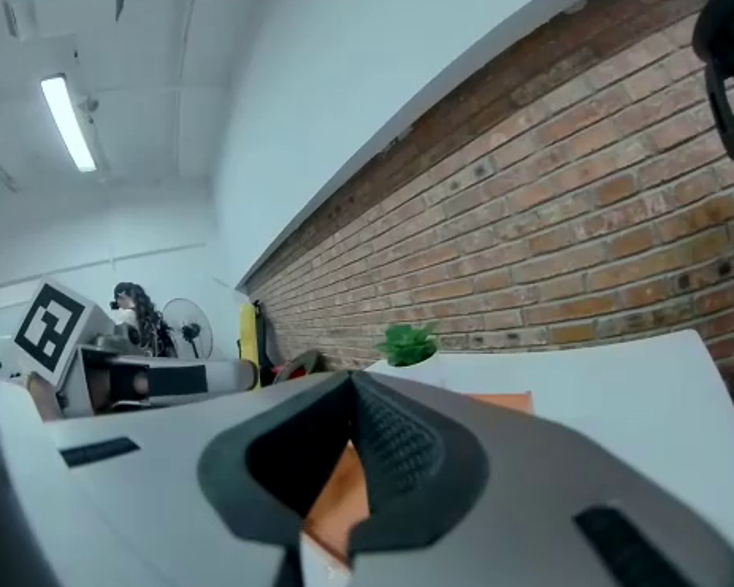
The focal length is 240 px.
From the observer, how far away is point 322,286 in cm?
137.7

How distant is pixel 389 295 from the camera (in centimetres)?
98.6

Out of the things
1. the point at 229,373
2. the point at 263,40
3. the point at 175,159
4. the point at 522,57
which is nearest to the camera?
the point at 229,373

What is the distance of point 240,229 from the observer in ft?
6.502

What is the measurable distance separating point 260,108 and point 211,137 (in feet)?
5.448

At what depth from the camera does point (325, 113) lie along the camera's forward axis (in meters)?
0.746

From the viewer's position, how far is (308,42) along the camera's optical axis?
2.214 ft

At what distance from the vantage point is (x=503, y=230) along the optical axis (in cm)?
58.5

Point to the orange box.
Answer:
(335,497)

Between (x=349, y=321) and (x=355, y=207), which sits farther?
(x=349, y=321)

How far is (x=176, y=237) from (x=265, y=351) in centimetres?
198.4

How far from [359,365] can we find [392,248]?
0.712 meters

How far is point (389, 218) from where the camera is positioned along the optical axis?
86.7cm

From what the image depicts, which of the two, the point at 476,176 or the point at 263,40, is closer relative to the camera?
the point at 476,176

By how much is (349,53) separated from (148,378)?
3.231 ft

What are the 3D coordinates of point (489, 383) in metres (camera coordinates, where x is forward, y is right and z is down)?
(0.468, 0.251, 0.190)

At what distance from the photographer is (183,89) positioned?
1326 mm

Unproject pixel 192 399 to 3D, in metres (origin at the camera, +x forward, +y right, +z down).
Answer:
(0.141, -0.120, 0.079)
